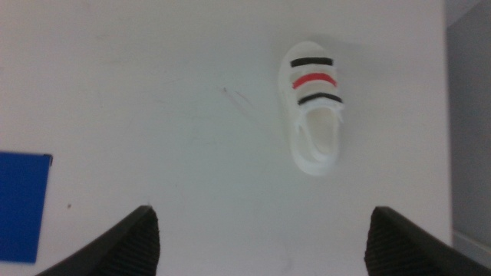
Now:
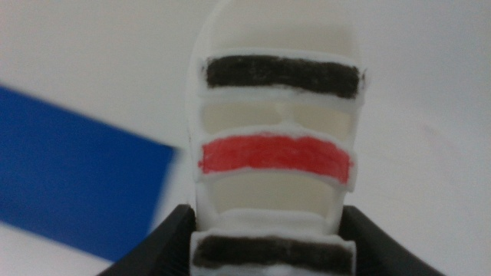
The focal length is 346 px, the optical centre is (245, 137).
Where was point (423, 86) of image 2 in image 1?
[209, 76]
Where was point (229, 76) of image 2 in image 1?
moved
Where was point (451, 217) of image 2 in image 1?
[261, 155]
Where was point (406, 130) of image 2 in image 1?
[209, 106]
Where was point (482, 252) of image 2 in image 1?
[295, 173]
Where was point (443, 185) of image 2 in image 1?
[246, 135]
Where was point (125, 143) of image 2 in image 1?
[12, 173]
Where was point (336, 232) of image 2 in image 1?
on the gripper
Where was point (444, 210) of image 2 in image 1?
[254, 152]
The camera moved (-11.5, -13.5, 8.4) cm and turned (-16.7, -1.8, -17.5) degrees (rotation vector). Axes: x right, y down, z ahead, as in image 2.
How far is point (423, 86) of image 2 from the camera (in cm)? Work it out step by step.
Match in image 1: (209, 76)
Lens distortion: small
Without the rotation = (209, 76) rotated by (16.7, 1.8, 17.5) degrees = (255, -43)
Shift in x = 255 - 423 = -168 px
Pixels from centre = 255 - 245 = 10 px
Depth = (focal length * move right - pixels from centre * move ahead) / shift = (346 * (-11.5) - 10 * 8.4) / (-168) = (-3979 - 84) / (-168) = -4063 / (-168) = 24.2 cm
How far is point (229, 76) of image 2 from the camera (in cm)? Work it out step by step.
Match in image 1: it moved, so can't triangulate
Estimated depth: about 8.6 cm
